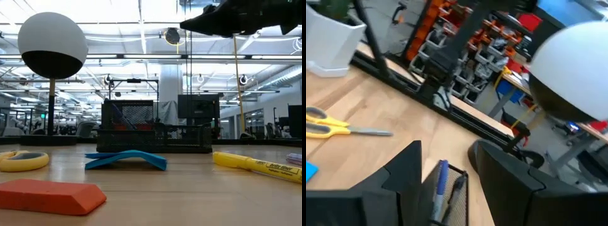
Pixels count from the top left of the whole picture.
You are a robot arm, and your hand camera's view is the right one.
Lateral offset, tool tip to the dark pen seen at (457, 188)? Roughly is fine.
right: 3 cm
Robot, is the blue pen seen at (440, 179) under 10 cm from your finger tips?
no
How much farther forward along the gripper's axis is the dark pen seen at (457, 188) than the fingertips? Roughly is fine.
about 14 cm
